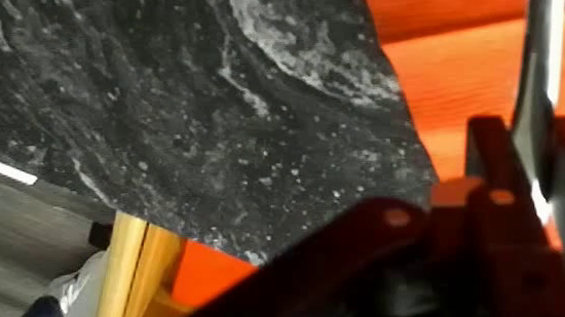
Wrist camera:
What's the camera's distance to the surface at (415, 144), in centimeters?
22.2 centimeters
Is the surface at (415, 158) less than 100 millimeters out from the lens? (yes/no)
no
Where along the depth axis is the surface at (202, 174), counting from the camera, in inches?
10.2 inches
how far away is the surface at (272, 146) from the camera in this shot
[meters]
0.241 meters
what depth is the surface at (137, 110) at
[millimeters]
247 millimeters
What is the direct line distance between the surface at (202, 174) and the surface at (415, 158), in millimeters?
74 millimeters
